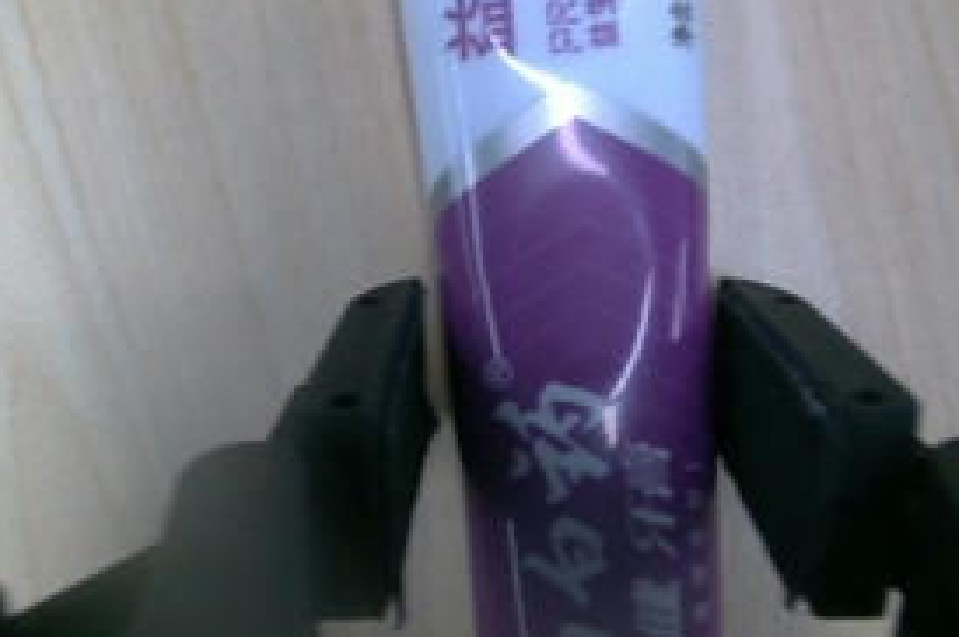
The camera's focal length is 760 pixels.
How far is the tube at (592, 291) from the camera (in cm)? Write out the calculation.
True size ~ 2.9 cm
Endpoints: (443, 298), (709, 286)
Size in pixels = sqrt((709 - 443)**2 + (298 - 286)**2) = 266 px
Depth = focal length * true size / size in pixels = 760 * 2.9 / 266 = 8.3 cm
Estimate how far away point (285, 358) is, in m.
0.114
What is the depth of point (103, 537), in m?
0.114
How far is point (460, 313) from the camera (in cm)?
8.1
